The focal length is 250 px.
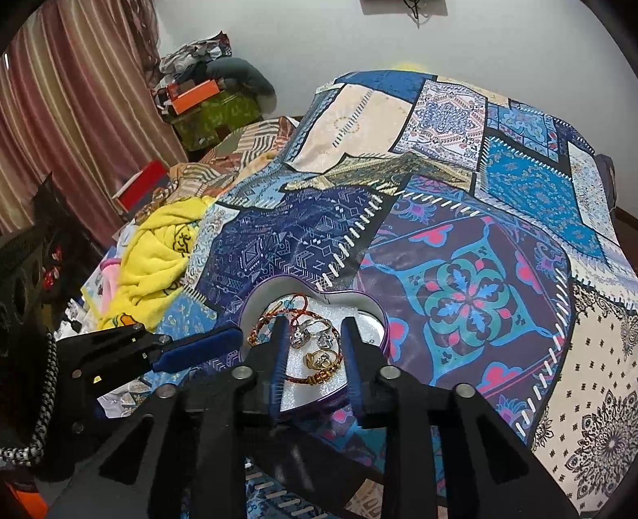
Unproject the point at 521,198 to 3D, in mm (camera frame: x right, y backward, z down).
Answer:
(311, -281, -94)

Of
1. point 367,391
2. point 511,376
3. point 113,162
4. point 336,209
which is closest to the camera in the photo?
point 367,391

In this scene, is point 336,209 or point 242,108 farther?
point 242,108

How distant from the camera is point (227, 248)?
0.277 meters

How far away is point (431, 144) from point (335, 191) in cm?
27.7

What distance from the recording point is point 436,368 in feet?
0.474

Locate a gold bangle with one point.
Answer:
(319,377)

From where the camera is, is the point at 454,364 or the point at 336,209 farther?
the point at 336,209

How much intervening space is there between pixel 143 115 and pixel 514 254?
192.1 centimetres

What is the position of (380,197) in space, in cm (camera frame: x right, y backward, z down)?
(6.1, -24.1, -6.2)

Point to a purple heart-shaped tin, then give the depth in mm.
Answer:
[378, 319], 147 mm

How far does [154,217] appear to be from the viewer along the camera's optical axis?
1.326 ft

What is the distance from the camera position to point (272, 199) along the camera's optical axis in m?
0.324

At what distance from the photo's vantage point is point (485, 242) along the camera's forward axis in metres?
0.177

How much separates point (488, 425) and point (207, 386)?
0.088 m

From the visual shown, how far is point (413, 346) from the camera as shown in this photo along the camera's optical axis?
6.19 inches

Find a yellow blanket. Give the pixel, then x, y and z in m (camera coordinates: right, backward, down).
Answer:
(161, 255), at (-0.282, -0.386, -0.009)

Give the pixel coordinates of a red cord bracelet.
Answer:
[299, 305]

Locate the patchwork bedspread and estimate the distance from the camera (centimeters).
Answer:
(461,222), 19.6 centimeters

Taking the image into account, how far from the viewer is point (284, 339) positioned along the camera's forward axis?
0.328ft

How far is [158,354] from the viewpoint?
0.113 m

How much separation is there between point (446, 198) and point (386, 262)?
0.098 m
